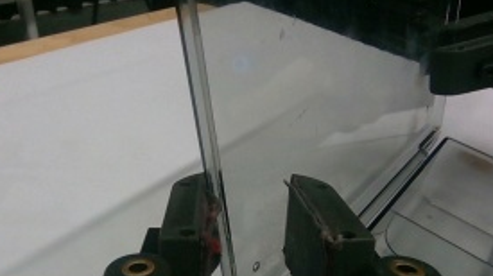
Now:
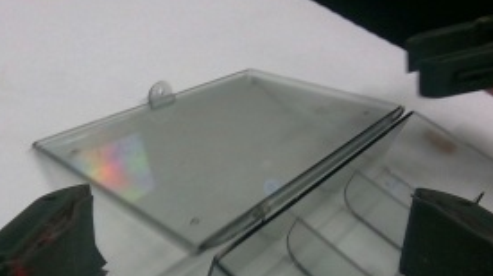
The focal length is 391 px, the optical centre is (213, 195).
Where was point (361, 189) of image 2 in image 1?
[400, 227]
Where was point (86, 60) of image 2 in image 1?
[98, 123]
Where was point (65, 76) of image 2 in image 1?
[78, 143]
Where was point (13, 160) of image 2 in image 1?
[32, 244]
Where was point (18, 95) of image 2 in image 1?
[34, 171]
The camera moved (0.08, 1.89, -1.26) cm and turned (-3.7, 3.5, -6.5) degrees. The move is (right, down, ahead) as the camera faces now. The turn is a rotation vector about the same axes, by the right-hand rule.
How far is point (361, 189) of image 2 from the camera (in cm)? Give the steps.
In image 1: (400, 227)
Lens distortion: small
With the camera's turn undone = (400, 227) rotated by (3.7, -3.5, 6.5) degrees = (367, 220)
Parallax in y = 220 - 189 = 31 px
Pixels from centre = 220 - 195 = 25 px
Depth = (focal length × move down - pixels from centre × move ahead) / parallax = (391 × 1.89 - 25 × (-1.26)) / 31 = (738.99 - (-31.5)) / 31 = 770.49 / 31 = 24.9 cm
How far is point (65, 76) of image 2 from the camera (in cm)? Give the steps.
In image 1: (78, 143)
Lens distortion: small
With the camera's turn undone = (78, 143) rotated by (3.7, -3.5, 6.5) degrees = (57, 99)
Parallax in y = 99 - 76 = 23 px
Pixels from centre = 99 - 195 = -96 px
Depth = (focal length × move down - pixels from centre × move ahead) / parallax = (391 × 1.89 - (-96) × (-1.26)) / 23 = (738.99 - 120.96) / 23 = 618.03 / 23 = 26.9 cm
